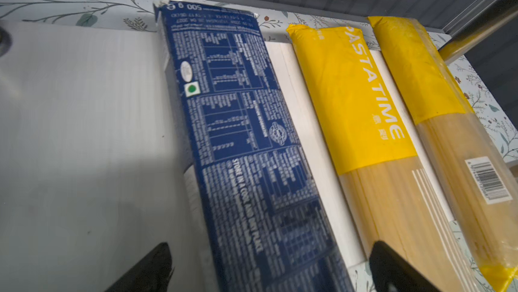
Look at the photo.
the yellow bag at (511, 249) L/R: Right.
